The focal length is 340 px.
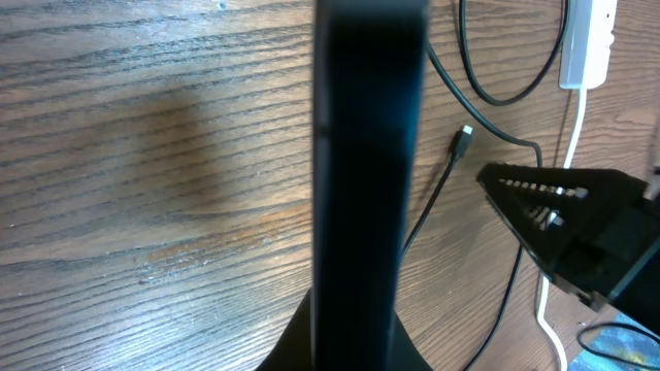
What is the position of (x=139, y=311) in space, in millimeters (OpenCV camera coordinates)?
(-100, 66, 173)

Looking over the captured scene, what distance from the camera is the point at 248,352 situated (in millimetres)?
215

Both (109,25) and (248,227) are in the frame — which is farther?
(248,227)

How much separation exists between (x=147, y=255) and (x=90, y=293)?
30 mm

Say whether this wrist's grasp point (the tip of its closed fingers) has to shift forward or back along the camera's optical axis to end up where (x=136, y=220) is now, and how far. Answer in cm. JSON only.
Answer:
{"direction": "forward", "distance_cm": 6.9}

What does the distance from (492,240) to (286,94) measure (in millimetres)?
277

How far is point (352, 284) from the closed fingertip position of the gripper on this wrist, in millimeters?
48

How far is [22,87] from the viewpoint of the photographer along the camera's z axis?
0.434 ft

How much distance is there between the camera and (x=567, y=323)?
531 mm

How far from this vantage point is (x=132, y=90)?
0.153 m

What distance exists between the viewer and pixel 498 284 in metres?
0.381

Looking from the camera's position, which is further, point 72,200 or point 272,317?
point 272,317

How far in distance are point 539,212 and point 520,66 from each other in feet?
0.573

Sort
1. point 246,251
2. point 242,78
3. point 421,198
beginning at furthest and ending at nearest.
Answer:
point 421,198 → point 246,251 → point 242,78

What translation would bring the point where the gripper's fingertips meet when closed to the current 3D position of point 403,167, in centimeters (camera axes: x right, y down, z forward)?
(1.1, -3.6, -4.9)

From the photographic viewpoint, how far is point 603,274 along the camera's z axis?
0.553 ft

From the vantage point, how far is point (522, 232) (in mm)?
209

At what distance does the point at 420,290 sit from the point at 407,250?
0.153 ft

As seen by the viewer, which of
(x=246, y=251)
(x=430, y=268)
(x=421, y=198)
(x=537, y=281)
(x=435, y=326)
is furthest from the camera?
(x=537, y=281)

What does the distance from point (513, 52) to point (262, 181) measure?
266mm

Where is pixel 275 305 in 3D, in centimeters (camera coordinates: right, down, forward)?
(-3.6, 7.8, 21.9)

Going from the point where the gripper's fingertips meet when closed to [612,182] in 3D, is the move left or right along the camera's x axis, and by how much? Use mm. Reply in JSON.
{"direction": "right", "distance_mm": 158}

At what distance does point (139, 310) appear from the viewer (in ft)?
0.568

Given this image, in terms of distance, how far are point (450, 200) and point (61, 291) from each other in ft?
0.904

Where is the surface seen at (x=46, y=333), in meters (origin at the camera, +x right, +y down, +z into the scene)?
(-0.131, 0.068, 0.153)

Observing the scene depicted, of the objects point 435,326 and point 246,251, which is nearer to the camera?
point 246,251

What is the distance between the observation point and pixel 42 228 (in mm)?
145
